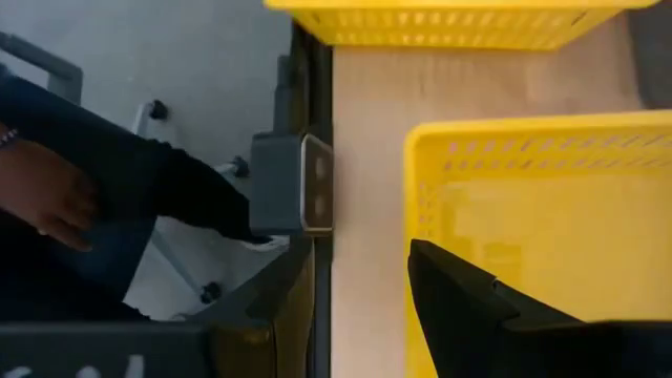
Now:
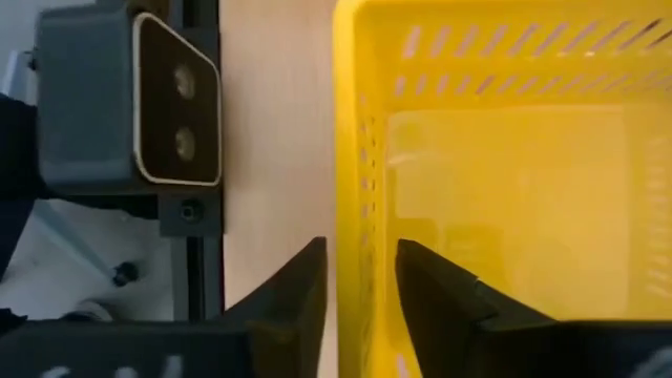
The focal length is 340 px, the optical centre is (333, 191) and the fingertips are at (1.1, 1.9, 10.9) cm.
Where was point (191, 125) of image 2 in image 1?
[322, 194]
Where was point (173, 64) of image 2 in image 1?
[315, 158]
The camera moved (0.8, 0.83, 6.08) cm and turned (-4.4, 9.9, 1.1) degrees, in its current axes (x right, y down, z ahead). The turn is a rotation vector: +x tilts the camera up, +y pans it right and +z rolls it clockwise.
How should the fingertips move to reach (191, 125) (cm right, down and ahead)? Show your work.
Match in image 1: (322, 194)
Lens distortion: small
Without the rotation = (322, 194) rotated by (4.4, -9.9, -1.1) degrees = (262, 168)
Parallax in x = 262 - 191 = 71 px
Pixels from centre = 262 - 333 = -71 px
Depth = (focal length × move right - pixels from centre × move ahead) / parallax = (340 × 0.8 - (-71) × 6.08) / 71 = (272 - (-431.68)) / 71 = 703.68 / 71 = 9.9 cm
Right of the camera = (x - centre x) × depth / focal length = (191 - 333) × 9.9 / 340 = -4.1 cm
Down from the camera = (y - centre y) × depth / focal length = (125 - 191) × 9.9 / 340 = -1.9 cm
From the fingertips = (right, down, depth) - fingertips = (-4.1, -1.9, 9.9) - (1.1, 1.9, 10.9) = (-5.2, -3.8, -1.0) cm
Between the fingers? no
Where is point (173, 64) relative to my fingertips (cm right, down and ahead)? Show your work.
Match in image 1: (315, 158)
Lens distortion: small
Without the rotation = (315, 158) rotated by (4.4, -9.9, -1.1) degrees = (253, 131)
Parallax in x = 253 - 173 = 80 px
Pixels from centre = 253 - 333 = -80 px
Depth = (focal length × move right - pixels from centre × move ahead) / parallax = (340 × 0.8 - (-80) × 6.08) / 80 = (272 - (-486.4)) / 80 = 758.4 / 80 = 9.5 cm
Right of the camera = (x - centre x) × depth / focal length = (173 - 333) × 9.5 / 340 = -4.5 cm
Down from the camera = (y - centre y) × depth / focal length = (64 - 191) × 9.5 / 340 = -3.5 cm
From the fingertips = (right, down, depth) - fingertips = (-4.5, -3.5, 9.5) - (1.1, 1.9, 10.9) = (-5.6, -5.4, -1.4) cm
Between the fingers? no
